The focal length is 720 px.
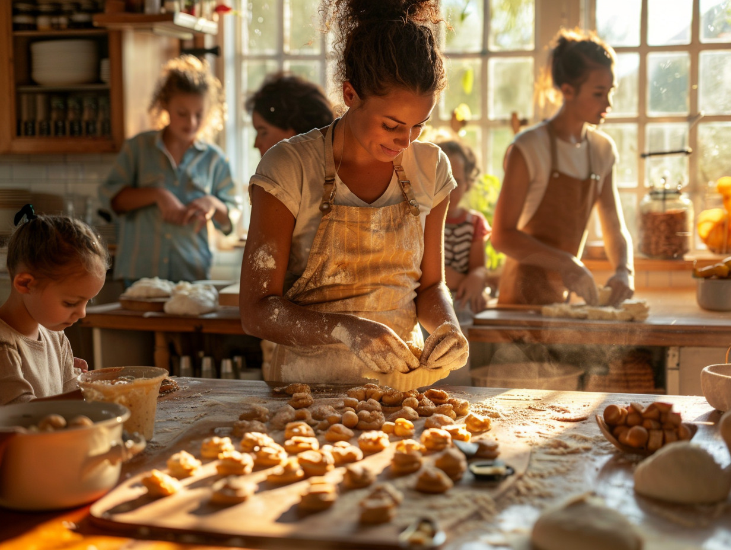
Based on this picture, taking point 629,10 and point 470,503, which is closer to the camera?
point 470,503

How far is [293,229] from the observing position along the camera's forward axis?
6.03 ft

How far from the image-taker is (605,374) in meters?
2.73

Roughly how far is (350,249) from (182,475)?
32.3 inches

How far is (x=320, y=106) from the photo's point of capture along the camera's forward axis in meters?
2.88

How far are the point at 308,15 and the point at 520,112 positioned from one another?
1.42m

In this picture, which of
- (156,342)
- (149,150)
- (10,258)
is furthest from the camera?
(149,150)

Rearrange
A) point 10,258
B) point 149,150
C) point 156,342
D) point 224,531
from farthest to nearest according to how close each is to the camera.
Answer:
point 149,150
point 156,342
point 10,258
point 224,531

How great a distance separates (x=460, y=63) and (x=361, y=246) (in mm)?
2805

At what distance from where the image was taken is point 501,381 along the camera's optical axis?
2.77 meters

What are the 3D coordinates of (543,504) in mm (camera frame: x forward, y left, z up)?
(1095, -269, -347)

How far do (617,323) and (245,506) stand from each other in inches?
77.5

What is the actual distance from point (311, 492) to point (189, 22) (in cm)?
358

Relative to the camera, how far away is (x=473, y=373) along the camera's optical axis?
2811 millimetres

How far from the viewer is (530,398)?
1.68 metres

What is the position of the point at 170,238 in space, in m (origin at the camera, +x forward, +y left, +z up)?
(3.94, 1.06, 0.20)

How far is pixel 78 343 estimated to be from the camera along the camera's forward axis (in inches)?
144

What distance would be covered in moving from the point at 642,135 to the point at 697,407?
2912 millimetres

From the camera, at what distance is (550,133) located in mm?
3193

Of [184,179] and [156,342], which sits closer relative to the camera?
[156,342]

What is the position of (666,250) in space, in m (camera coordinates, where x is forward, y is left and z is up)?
(3.67, -1.52, 0.12)

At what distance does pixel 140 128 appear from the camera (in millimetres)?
4406

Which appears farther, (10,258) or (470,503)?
(10,258)
